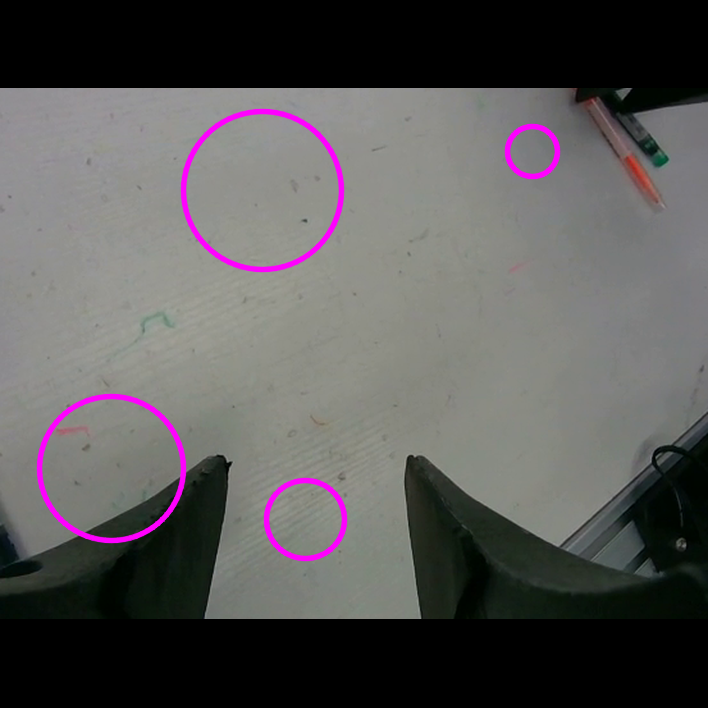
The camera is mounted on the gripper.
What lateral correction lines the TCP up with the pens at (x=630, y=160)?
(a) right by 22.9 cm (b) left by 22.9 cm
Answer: a
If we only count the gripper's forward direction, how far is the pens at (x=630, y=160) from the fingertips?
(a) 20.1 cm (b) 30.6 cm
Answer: b
